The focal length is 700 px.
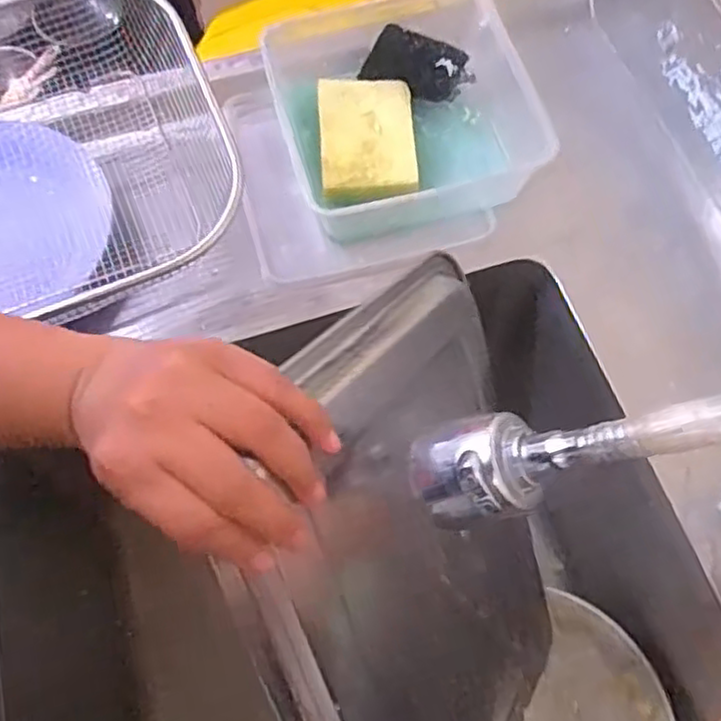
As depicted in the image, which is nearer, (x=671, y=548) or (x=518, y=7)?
(x=671, y=548)

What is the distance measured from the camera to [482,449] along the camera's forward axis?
0.310 metres

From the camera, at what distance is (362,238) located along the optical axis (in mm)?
561

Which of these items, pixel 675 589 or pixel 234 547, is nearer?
pixel 234 547

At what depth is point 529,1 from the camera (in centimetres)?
67.6

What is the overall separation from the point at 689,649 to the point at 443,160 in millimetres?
447

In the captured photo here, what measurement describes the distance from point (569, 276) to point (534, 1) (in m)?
0.307

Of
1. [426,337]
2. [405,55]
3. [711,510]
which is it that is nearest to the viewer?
[426,337]

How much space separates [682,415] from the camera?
0.859ft

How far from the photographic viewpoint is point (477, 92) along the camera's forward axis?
59.5 centimetres

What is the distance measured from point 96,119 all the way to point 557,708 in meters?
0.626

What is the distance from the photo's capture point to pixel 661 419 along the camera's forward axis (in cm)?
26.5

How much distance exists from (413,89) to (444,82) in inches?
1.06

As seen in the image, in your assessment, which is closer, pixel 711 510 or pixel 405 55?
pixel 711 510

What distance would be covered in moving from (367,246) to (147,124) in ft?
0.743

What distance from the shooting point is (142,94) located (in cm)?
58.6

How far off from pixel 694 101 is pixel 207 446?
0.501 meters

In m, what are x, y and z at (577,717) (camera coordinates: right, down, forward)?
(0.175, 0.287, 0.581)

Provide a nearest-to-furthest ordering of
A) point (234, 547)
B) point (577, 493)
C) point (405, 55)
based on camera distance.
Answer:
point (234, 547) < point (405, 55) < point (577, 493)

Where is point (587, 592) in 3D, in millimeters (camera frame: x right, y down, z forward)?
(199, 203, 627)

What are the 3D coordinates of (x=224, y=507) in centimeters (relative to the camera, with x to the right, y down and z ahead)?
(-5.4, 5.8, 27.9)

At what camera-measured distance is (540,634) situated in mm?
538

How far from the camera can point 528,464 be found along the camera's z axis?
0.991 feet
